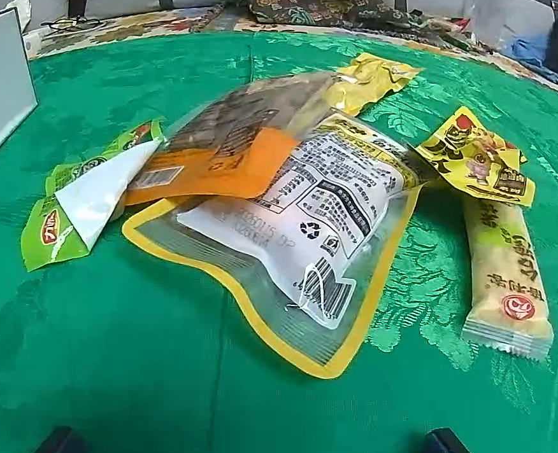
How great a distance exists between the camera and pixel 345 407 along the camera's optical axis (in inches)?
4.39

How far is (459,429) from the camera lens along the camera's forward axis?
0.349ft

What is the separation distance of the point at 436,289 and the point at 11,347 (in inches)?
6.74

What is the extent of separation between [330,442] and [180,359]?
0.183 ft

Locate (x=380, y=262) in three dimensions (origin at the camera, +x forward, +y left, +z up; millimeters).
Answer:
(143, -38, -12)

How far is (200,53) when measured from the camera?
383mm

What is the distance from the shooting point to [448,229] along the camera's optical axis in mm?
182

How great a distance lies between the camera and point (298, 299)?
0.435 ft

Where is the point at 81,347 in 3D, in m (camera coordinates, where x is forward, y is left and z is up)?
(0.121, 0.070, -0.040)

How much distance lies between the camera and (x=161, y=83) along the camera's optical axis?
0.31 metres

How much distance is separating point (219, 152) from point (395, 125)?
0.15m

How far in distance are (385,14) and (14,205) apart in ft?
2.99

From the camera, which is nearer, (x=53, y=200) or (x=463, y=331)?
(x=463, y=331)

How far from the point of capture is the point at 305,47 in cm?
41.4

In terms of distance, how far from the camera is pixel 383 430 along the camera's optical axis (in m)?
0.11

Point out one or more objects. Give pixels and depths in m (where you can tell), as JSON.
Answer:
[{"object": "green packet", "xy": [74, 199], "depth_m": 0.159}, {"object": "cream bar", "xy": [504, 269], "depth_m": 0.146}, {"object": "small yellow packet", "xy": [478, 154], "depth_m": 0.187}, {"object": "crumpled yellow wrapper", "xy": [373, 78], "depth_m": 0.294}, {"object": "clear yellow-bordered pouch", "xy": [297, 237]}, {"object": "orange packet", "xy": [207, 167], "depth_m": 0.162}]

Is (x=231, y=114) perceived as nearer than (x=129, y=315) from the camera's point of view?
No
